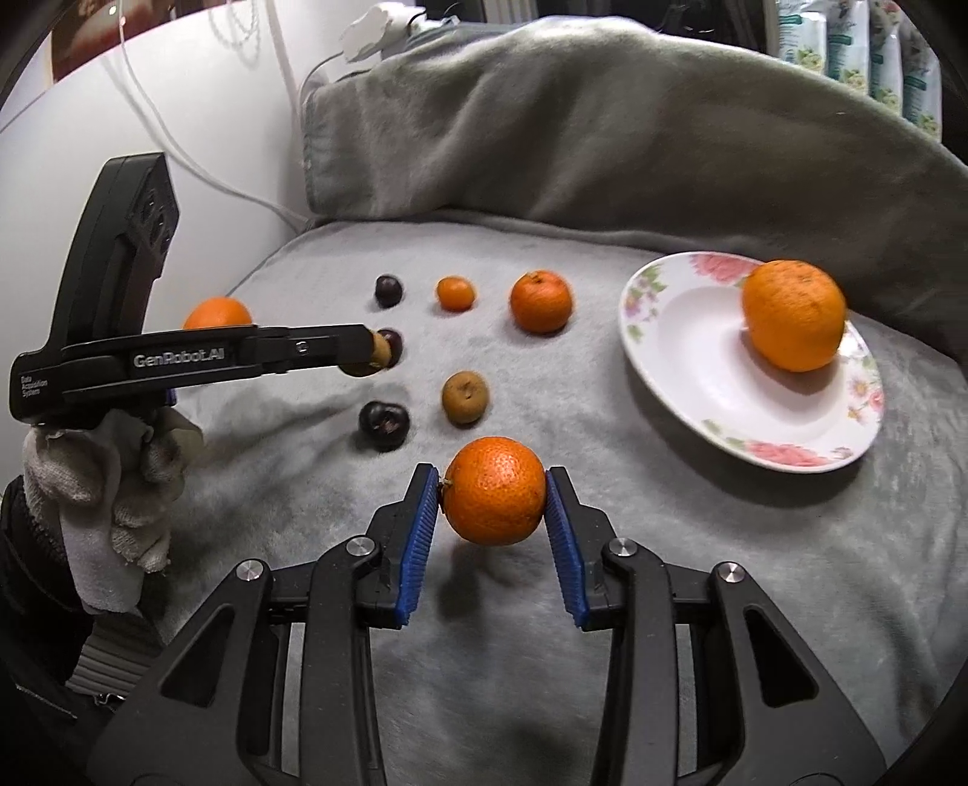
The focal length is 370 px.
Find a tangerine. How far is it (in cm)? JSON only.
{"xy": [493, 490], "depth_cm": 10.9}
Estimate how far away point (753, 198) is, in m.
0.217
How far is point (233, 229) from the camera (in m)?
0.365
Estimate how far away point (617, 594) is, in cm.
6.6
